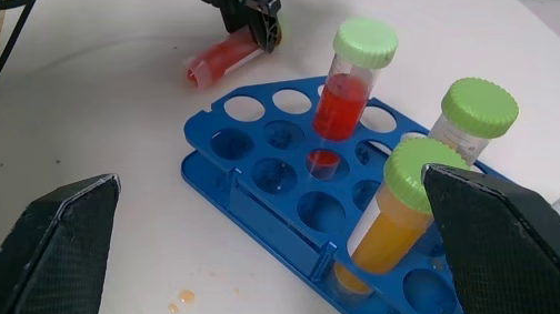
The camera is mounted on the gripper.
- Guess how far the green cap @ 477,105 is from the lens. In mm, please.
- Its depth is about 210 millimetres.
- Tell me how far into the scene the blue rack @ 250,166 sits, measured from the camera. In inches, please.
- Around 10.3 inches.
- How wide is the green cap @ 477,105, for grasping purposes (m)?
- 0.033 metres, roughly.
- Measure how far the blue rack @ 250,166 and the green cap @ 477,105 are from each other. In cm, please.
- It's about 12.3 centimetres.
